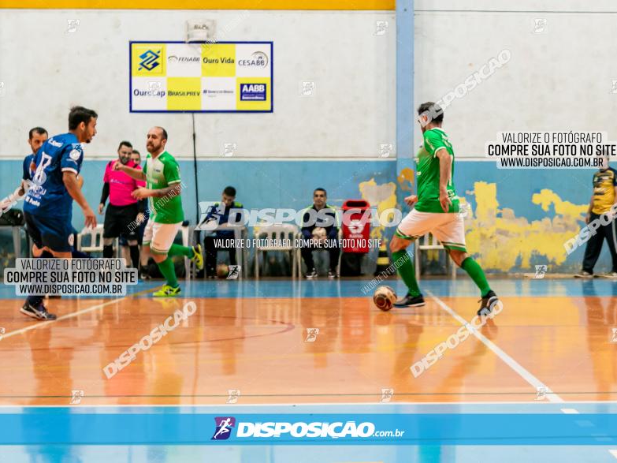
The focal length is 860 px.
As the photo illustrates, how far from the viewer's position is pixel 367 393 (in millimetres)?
5200

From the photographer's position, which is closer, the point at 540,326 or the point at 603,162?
the point at 540,326

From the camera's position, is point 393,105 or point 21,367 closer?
point 21,367

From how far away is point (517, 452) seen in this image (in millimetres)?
3804

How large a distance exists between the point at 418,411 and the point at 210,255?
11825 millimetres

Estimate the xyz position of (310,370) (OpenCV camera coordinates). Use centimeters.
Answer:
(2, 98, 608)

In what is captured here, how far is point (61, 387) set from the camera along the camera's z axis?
5.42 m

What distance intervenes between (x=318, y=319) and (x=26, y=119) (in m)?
10.0

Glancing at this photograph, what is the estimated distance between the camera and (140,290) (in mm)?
13153

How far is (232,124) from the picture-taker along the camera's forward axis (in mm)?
16998

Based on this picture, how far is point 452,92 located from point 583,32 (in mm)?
2868

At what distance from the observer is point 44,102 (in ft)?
55.4

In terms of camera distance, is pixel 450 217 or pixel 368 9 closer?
pixel 450 217

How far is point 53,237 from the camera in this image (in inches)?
346

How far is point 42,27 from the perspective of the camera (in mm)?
16868

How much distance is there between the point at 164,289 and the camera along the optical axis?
39.4 feet

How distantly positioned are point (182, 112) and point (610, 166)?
28.1ft

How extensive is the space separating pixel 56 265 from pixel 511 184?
31.7ft

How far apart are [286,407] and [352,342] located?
108 inches

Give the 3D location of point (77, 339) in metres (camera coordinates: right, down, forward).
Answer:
(-2.07, 0.97, 7.69)

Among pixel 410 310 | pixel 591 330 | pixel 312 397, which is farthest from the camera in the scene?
pixel 410 310

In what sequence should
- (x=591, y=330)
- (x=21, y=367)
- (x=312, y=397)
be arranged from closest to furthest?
(x=312, y=397) < (x=21, y=367) < (x=591, y=330)

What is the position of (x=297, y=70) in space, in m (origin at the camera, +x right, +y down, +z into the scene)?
(-0.22, -3.19, 17.02)
